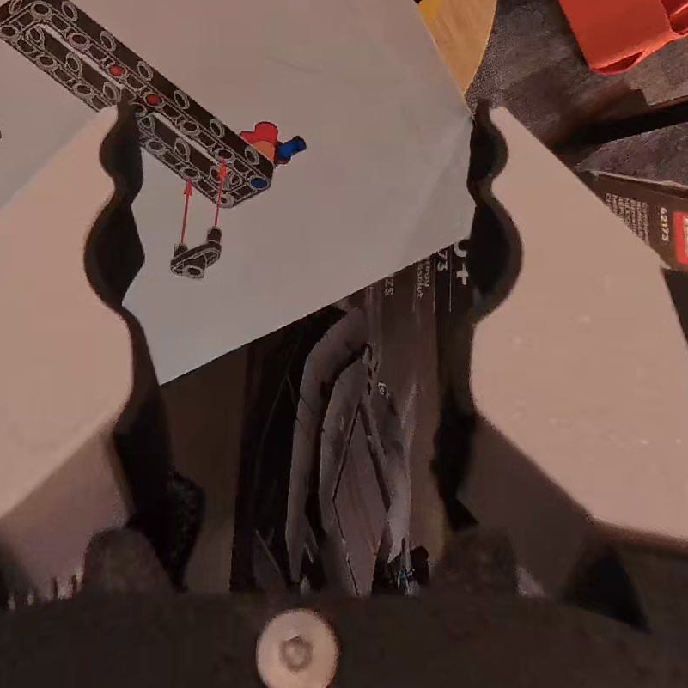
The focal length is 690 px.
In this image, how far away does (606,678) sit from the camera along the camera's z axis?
5.7 centimetres

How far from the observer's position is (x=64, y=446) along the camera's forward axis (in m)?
0.071

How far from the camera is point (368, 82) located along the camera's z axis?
14.0 cm

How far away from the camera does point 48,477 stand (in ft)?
0.224

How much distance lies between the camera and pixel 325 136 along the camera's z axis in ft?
0.481

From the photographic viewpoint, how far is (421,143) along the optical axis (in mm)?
147

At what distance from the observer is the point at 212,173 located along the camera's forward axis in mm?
152
